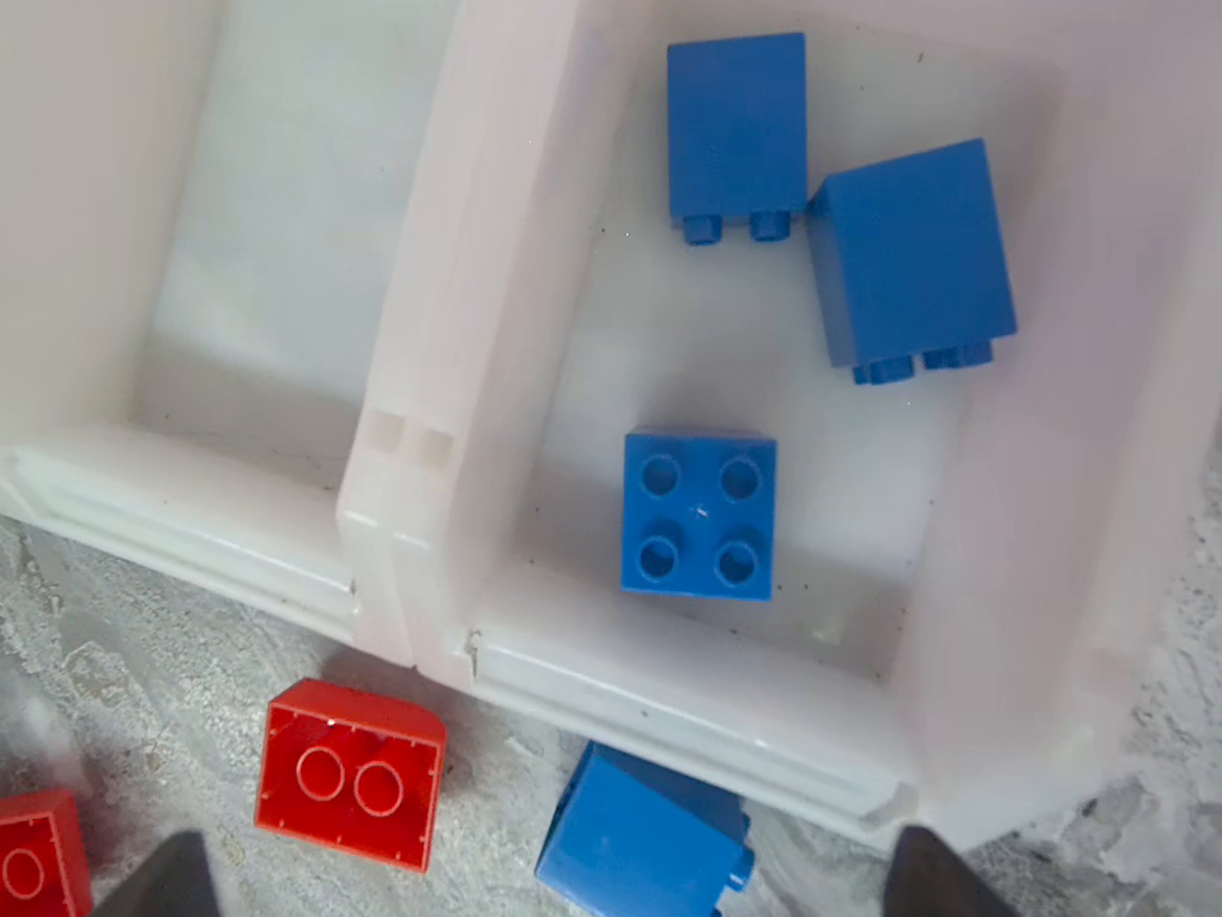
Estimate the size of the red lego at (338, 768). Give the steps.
True size ≈ 4.7 cm
Edge pixels: (265, 750), (437, 793)
Size in the image = √((437 − 265)² + (793 − 750)²) = 177 px
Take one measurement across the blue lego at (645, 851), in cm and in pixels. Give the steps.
True size ≈ 4.1 cm
Edge pixels: (557, 808), (725, 891)
Size in the image = √((725 − 557)² + (891 − 808)²) = 187 px
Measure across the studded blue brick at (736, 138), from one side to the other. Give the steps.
True size ≈ 3.1 cm
Edge pixels: (669, 140), (807, 137)
Size in the image = √((807 − 669)² + (140 − 137)²) = 138 px
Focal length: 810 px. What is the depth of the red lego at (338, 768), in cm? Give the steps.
Distance from the camera = focal length × true size / size in the image = 810 × 4.7 / 177 = 21.5 cm
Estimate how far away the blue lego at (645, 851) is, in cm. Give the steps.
Distance from the camera = focal length × true size / size in the image = 810 × 4.1 / 187 = 17.8 cm
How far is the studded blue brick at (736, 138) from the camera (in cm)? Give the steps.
Distance from the camera = focal length × true size / size in the image = 810 × 3.1 / 138 = 18.2 cm
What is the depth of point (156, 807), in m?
0.243
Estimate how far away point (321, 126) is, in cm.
22.6
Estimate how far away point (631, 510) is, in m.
0.172
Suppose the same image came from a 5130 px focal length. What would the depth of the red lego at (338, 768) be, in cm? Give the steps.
Distance from the camera = focal length × true size / size in the image = 5130 × 4.7 / 177 = 136.2 cm
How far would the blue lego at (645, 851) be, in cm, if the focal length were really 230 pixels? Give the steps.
Distance from the camera = focal length × true size / size in the image = 230 × 4.1 / 187 = 5.0 cm
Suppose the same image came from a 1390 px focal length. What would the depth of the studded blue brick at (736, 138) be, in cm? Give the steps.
Distance from the camera = focal length × true size / size in the image = 1390 × 3.1 / 138 = 31.2 cm
